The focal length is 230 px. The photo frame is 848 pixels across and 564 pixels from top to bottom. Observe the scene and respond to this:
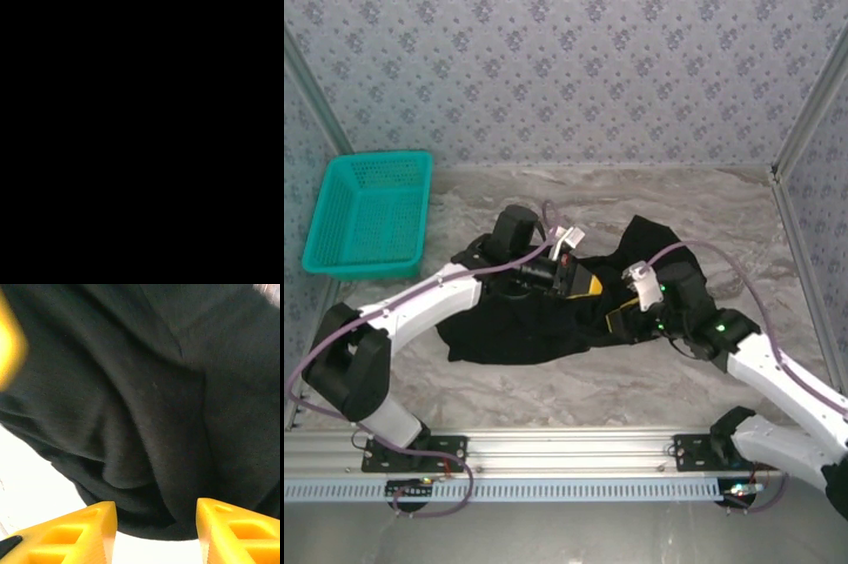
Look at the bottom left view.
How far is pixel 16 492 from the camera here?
32.1cm

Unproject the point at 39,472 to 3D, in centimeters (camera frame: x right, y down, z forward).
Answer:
(-13.7, 6.6, 31.7)

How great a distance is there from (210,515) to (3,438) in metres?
0.379

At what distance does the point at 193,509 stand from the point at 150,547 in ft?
0.463

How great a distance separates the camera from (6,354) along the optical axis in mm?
51

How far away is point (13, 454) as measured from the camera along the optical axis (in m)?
0.348

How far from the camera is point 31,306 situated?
0.203 ft

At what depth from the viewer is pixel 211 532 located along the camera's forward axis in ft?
0.230

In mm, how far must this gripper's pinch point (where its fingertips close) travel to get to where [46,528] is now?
42

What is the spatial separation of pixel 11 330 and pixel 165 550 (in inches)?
9.12

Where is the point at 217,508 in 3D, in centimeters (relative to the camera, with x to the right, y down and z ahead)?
(2.8, 3.0, 8.0)

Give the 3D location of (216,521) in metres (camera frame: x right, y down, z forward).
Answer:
(0.024, 0.030, 0.069)

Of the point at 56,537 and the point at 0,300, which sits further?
the point at 56,537

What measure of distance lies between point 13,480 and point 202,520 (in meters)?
0.322

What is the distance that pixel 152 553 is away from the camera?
0.744ft

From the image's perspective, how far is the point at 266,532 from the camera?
64 millimetres

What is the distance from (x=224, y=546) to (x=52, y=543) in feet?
0.167

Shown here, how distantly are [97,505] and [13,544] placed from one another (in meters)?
0.029

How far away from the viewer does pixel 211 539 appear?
0.234 feet

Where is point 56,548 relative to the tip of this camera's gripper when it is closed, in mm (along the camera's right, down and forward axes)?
(-28, -3, -33)

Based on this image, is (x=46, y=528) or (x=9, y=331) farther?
(x=46, y=528)

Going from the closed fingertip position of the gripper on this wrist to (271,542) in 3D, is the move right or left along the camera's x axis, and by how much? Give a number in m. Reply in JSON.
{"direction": "right", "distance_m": 0.027}

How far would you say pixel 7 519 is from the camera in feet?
1.020
